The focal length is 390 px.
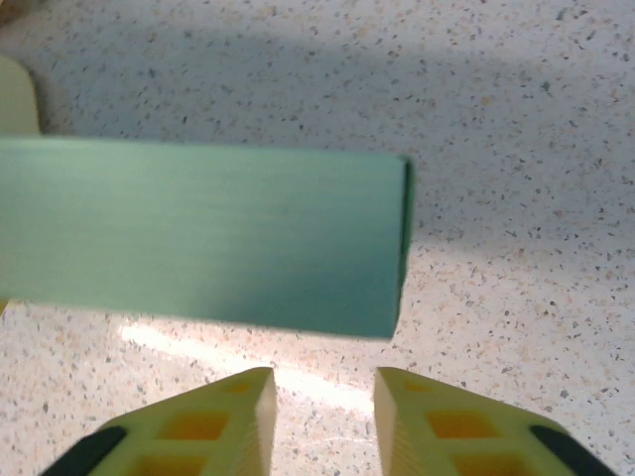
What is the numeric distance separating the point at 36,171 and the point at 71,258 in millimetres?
22

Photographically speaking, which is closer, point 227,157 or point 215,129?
point 227,157

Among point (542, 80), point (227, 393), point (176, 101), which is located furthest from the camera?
point (176, 101)

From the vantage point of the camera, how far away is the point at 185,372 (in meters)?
0.204

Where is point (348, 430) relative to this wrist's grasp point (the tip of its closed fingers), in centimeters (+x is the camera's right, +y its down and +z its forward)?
(1.4, 6.1, 10.3)

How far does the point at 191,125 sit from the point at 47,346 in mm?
146

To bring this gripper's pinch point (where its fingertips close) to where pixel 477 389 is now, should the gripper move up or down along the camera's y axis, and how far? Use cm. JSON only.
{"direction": "down", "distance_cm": 3.7}

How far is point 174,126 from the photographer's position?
0.196 m

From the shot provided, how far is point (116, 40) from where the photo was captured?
0.197 metres

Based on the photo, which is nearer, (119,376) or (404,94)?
(404,94)

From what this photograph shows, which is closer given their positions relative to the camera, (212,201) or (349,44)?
(212,201)

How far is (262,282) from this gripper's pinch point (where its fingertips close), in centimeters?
3.0

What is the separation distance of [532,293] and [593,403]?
60 mm

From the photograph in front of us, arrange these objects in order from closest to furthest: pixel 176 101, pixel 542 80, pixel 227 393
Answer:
pixel 227 393 < pixel 542 80 < pixel 176 101

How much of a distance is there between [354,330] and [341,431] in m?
0.135

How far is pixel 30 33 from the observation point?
7.94 inches

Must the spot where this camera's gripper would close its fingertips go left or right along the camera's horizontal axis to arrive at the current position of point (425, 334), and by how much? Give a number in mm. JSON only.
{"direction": "right", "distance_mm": 50}

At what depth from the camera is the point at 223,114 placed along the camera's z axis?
19.3cm

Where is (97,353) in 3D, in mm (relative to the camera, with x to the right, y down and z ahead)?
(-120, 61, 210)

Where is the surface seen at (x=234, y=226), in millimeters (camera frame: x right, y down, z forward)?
(-19, -3, 87)

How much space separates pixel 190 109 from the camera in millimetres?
195

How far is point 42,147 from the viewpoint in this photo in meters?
0.091

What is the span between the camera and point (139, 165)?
8.8 cm

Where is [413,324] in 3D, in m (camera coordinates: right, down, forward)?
(0.046, 0.040, 0.189)

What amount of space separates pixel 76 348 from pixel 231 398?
182mm

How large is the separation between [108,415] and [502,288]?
217 millimetres

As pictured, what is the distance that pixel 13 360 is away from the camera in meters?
0.216
